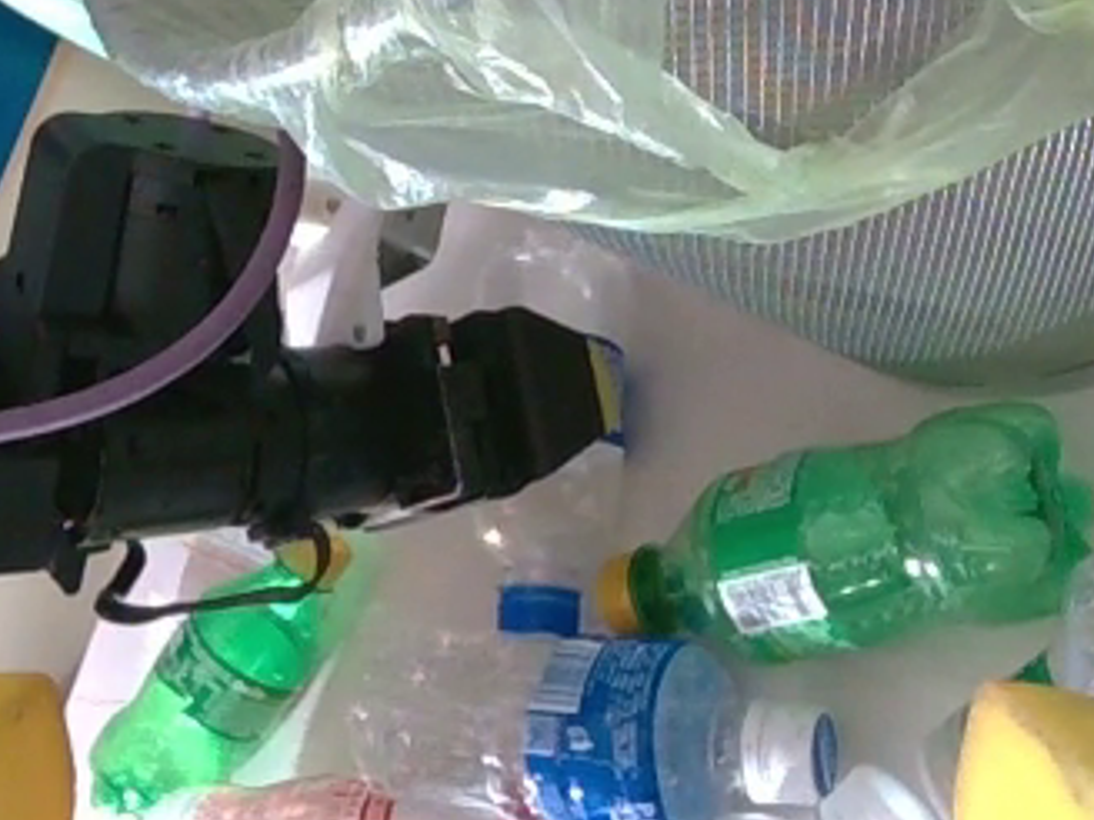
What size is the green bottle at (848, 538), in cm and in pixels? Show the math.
Physical span: about 15.8 cm
Edges: (602, 583), (1088, 496)
Span in the image = sqrt((1088 - 602)^2 + (583 - 496)^2) = 494 px
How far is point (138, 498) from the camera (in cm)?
36.0
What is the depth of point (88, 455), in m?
0.347
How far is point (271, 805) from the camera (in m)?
0.522
